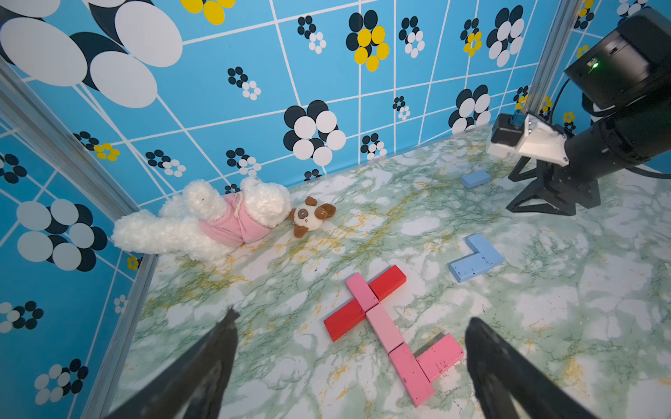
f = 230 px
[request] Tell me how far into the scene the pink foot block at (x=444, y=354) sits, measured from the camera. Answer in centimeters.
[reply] 32.1 cm
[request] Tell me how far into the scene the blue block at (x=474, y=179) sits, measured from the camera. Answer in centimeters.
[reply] 56.1 cm
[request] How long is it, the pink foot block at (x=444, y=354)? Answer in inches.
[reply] 2.4 in
